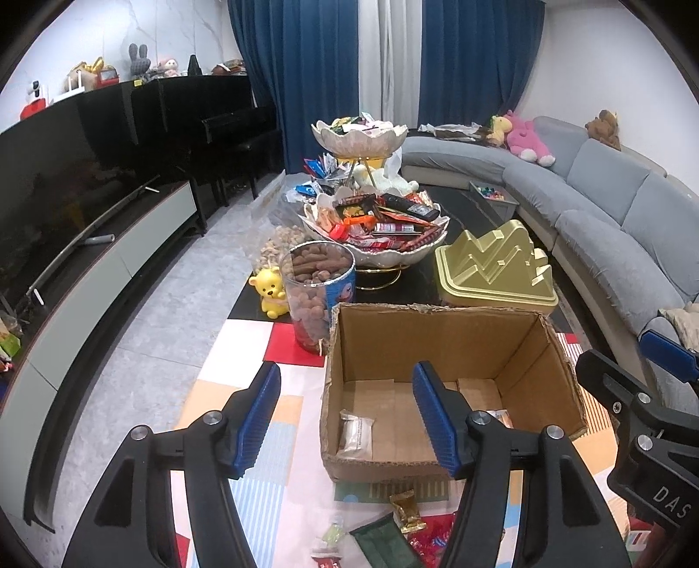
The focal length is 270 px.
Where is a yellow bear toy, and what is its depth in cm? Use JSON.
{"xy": [268, 282], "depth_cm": 42.1}
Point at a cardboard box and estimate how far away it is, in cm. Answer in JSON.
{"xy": [503, 358], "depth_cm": 30.0}
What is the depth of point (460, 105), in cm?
187.8
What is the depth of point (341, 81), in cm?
180.6
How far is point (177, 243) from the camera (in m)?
1.44
